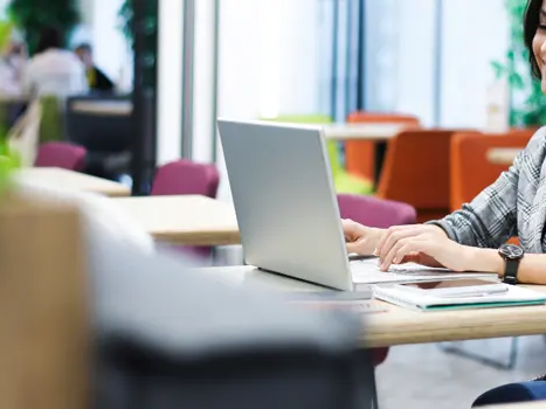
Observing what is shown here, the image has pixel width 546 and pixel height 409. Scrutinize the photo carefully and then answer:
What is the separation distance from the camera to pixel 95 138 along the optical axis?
8.77 metres

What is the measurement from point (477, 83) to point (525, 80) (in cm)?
129

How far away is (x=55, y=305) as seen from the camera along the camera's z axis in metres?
0.45

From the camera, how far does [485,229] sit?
2.29 metres

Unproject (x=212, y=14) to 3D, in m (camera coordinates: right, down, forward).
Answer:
(-0.31, -0.97, 6.20)

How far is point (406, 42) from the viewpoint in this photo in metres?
10.3

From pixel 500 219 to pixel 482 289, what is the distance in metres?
0.54

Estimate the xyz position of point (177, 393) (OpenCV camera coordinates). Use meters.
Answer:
(-0.03, 0.07, 0.45)

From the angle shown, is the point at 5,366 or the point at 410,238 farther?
the point at 410,238

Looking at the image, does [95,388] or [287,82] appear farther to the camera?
[287,82]

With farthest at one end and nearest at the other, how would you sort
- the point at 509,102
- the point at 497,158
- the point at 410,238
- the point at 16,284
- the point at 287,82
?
the point at 287,82
the point at 509,102
the point at 497,158
the point at 410,238
the point at 16,284

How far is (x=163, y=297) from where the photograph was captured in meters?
0.45

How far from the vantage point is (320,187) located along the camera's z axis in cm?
167

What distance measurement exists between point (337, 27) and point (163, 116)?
4.68 meters

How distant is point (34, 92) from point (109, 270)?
30.7 ft

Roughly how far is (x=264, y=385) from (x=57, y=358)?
0.08 metres

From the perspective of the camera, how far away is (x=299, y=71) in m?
10.7

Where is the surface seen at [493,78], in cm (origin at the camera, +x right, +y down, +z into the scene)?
(163, -93, 890)

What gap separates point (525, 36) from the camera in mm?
2296

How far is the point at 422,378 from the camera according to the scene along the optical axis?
4.30 m

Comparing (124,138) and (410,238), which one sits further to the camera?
(124,138)

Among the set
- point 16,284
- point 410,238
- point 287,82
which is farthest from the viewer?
point 287,82

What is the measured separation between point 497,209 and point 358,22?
28.2 feet
